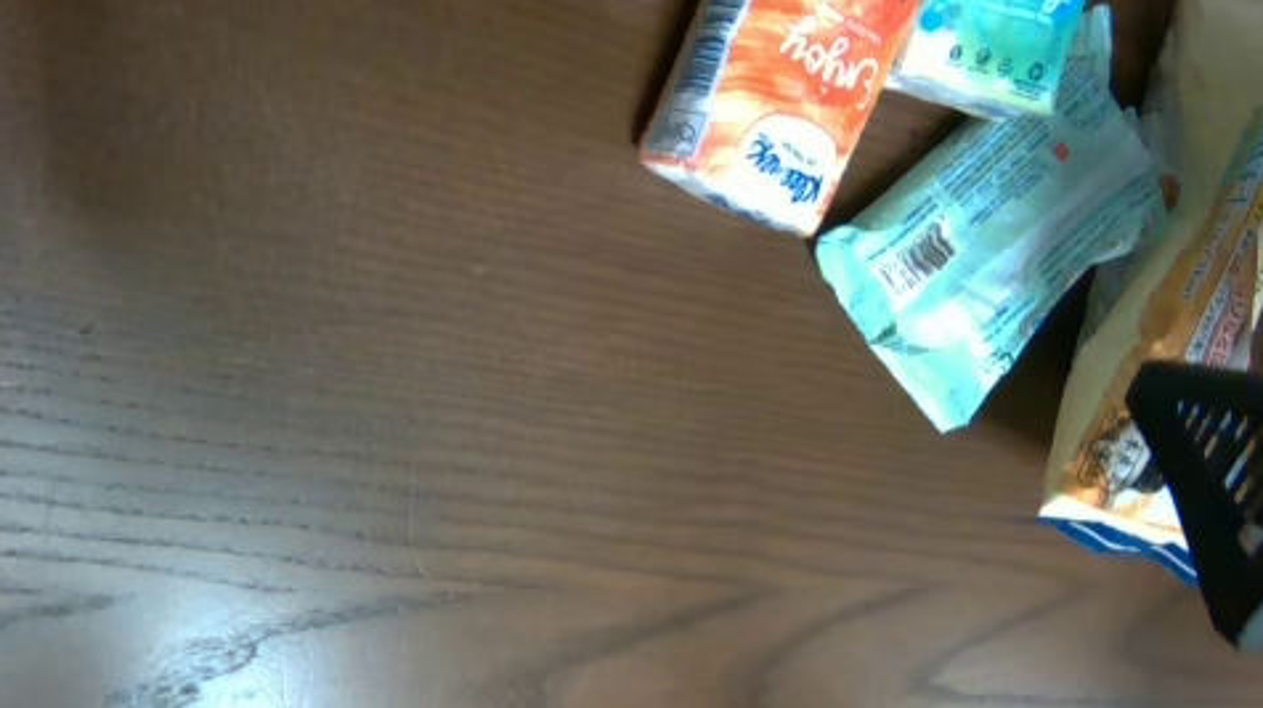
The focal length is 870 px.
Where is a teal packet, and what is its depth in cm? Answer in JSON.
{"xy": [1030, 202], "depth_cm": 26.7}
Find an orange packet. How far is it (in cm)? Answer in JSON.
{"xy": [781, 70], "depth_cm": 21.9}
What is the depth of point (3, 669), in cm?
22.4
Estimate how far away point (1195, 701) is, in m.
0.48
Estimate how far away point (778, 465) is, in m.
0.30
